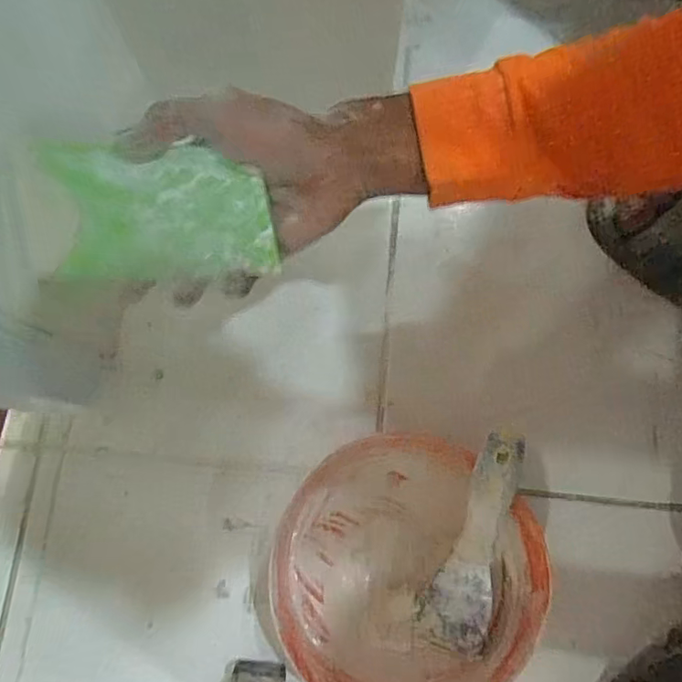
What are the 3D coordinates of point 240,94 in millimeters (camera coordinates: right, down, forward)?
(-55, -136, 291)

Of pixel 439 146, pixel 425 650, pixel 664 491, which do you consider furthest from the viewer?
pixel 664 491

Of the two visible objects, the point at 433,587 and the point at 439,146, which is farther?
the point at 433,587

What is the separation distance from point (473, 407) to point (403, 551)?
5.67 inches

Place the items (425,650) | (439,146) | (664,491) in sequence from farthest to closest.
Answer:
(664,491) > (425,650) > (439,146)

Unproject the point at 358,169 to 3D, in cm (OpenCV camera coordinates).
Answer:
(1.1, -10.4, 31.9)

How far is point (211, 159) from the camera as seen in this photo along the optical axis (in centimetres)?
31.7

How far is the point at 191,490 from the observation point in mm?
471

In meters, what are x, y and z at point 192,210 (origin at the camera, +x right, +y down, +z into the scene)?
(-0.091, -0.080, 0.324)

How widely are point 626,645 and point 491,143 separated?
16.51 inches

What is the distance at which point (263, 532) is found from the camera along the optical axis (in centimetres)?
46.3

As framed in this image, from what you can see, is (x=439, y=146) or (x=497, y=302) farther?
(x=497, y=302)

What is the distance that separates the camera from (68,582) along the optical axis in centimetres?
44.5

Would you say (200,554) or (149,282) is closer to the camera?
(149,282)

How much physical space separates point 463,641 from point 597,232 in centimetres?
37.7

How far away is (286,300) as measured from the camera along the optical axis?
1.628ft

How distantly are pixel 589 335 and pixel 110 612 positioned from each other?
1.610 ft

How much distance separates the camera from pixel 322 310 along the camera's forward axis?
0.50 metres

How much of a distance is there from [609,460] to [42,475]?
0.51 meters

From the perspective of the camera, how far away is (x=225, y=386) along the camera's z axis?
0.49m

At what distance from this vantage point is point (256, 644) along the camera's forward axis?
439 millimetres

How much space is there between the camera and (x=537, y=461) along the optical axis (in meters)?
0.48

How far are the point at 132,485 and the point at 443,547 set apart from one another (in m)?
0.28
